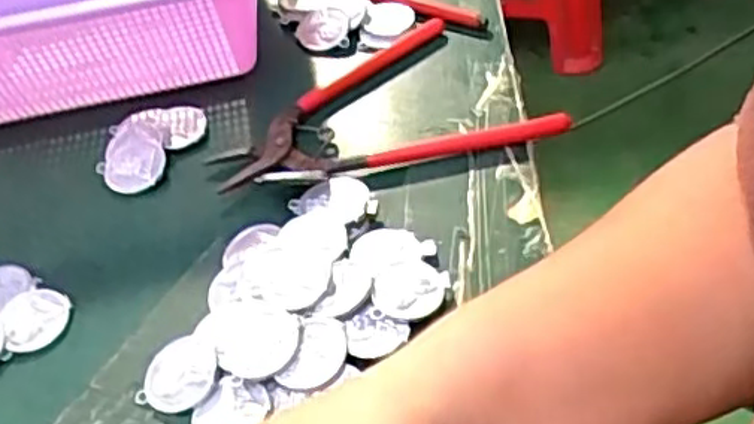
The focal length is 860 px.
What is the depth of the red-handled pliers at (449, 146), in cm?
43.7
